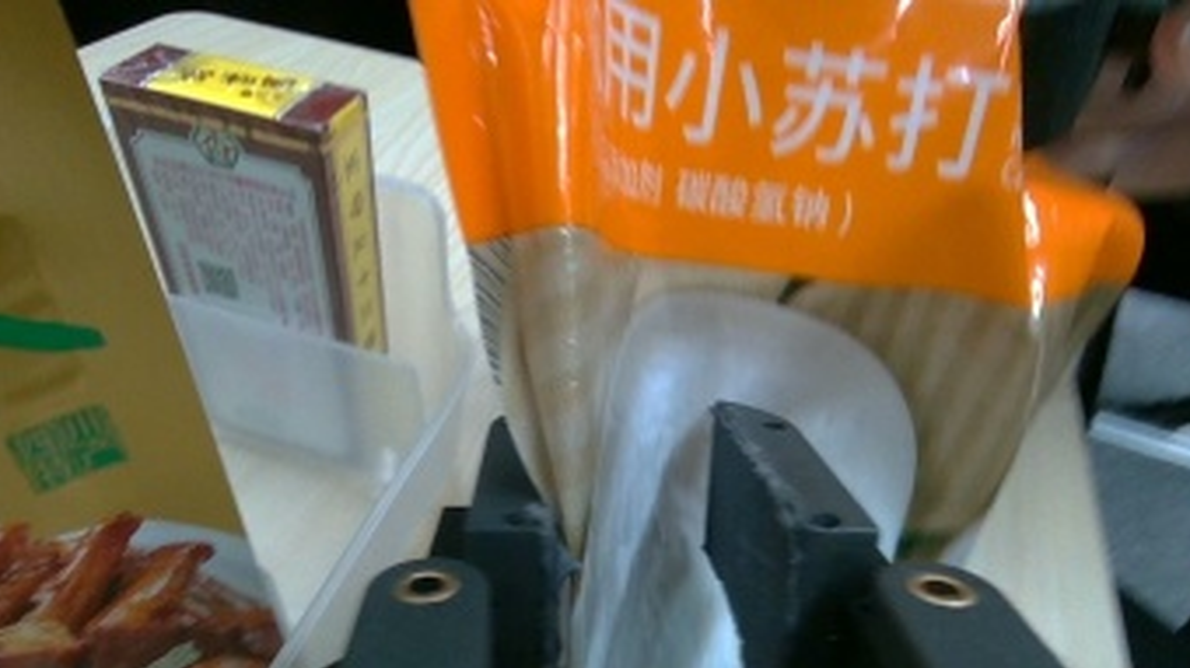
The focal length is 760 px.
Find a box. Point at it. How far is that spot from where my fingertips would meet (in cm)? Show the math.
Where the fingertips would meet: at (635, 470), depth ≈ 11.4 cm
Box: at (243, 138), depth ≈ 18.2 cm
Forward = object depth - fingertip depth = 18.2 - 11.4 = 6.8 cm
Right of the fingertips ≈ -8.9 cm
Down from the fingertips ≈ -7.6 cm
Distance = √(forward² + right² + down²) = √(6.8² + (-8.9)² + (-7.6)²) = 13.5 cm
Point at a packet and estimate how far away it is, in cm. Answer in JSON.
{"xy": [47, 582], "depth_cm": 14.8}
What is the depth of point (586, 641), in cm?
9.9
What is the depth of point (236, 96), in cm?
18.1
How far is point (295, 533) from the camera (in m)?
0.24
